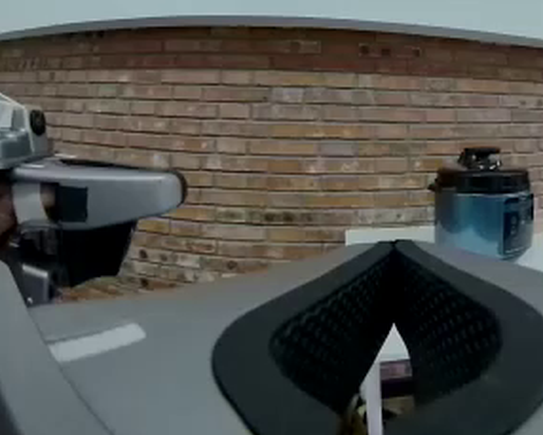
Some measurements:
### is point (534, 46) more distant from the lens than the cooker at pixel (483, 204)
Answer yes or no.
Yes.

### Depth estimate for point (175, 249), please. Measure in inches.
~45.9 in.

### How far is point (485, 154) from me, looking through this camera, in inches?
~22.3 in.

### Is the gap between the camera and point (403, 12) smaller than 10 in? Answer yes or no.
No.

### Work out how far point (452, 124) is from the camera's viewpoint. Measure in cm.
~81.8 cm.

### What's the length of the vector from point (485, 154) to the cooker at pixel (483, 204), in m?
~0.146 m.

